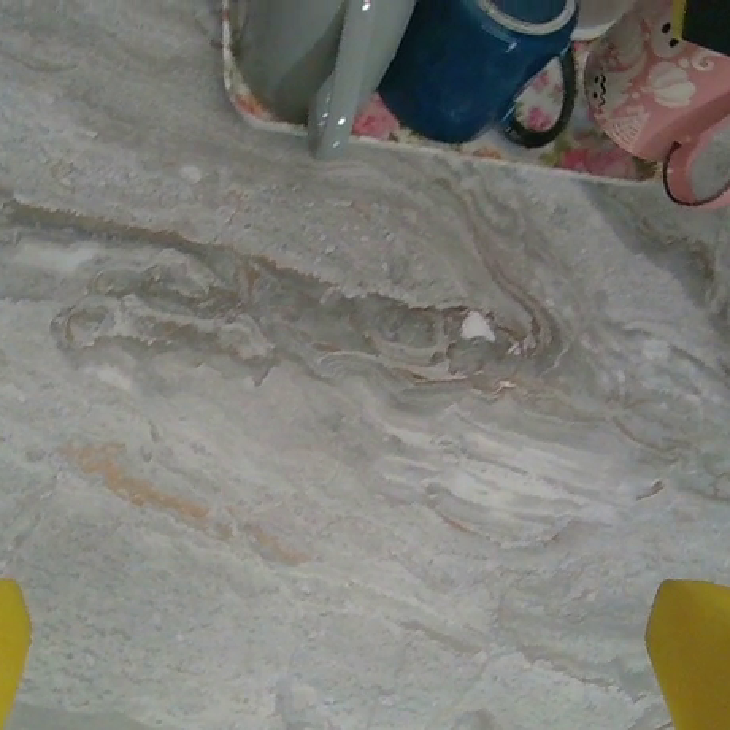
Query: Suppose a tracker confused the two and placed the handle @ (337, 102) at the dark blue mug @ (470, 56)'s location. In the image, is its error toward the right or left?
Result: right
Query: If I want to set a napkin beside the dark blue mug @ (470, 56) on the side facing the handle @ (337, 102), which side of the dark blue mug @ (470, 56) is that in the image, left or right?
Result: left
